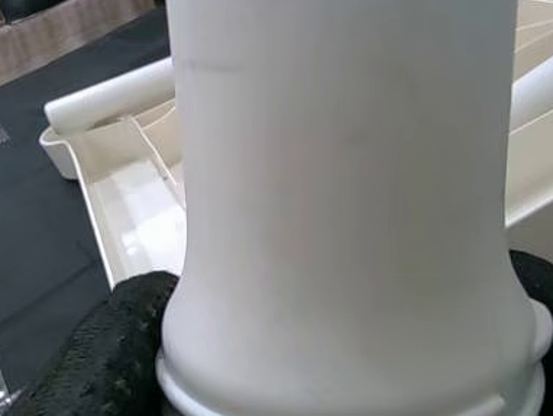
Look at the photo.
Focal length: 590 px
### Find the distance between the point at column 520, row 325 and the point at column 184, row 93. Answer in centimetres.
about 4.5 centimetres

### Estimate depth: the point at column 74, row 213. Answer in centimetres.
about 41.5 centimetres

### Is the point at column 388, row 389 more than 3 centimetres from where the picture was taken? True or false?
true

